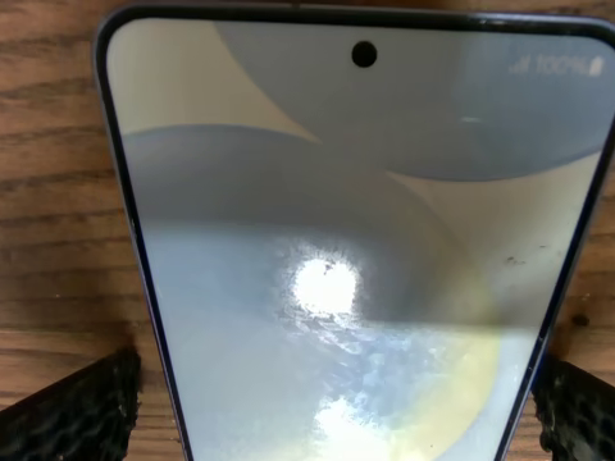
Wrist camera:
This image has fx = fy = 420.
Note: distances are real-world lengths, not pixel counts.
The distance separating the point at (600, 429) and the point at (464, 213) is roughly 4.7 cm.
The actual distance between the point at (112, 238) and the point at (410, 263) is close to 5.6 cm.
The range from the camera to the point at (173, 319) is 8.1 cm.
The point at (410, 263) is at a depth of 7.1 cm.
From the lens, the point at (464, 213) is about 6.6 cm away.
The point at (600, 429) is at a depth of 7.0 cm.
